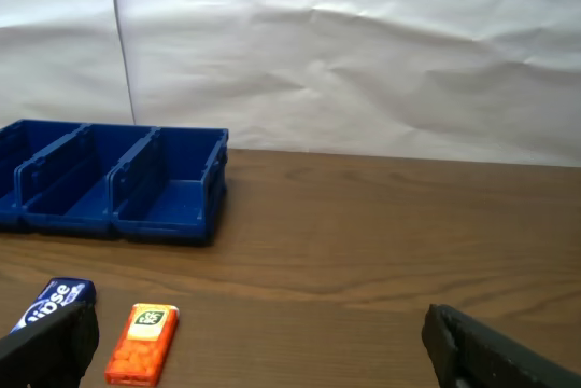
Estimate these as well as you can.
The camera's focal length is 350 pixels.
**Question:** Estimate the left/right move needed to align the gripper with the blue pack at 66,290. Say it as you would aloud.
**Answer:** Left: one hundred seventy millimetres

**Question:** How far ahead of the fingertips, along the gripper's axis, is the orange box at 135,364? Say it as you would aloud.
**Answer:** Ninety millimetres

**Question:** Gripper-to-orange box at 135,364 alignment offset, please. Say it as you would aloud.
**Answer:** Left: ninety-four millimetres, down: one hundred fifty-one millimetres

